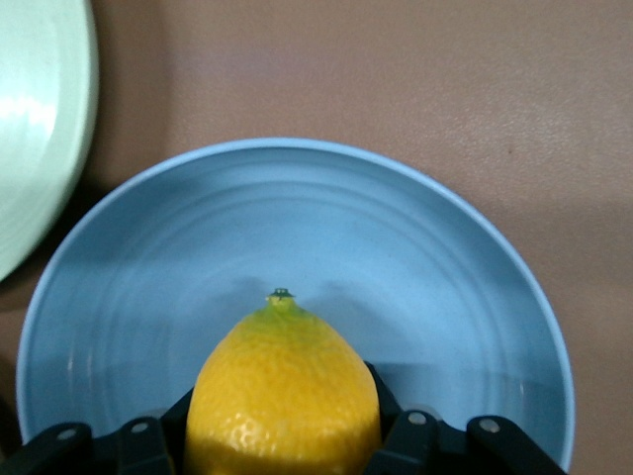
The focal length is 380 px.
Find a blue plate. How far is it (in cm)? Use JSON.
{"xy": [379, 249], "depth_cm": 14.2}
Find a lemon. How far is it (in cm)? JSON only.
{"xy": [284, 398], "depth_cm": 9.8}
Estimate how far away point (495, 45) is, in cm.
13.7
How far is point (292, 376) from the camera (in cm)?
10.2
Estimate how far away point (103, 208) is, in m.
0.125
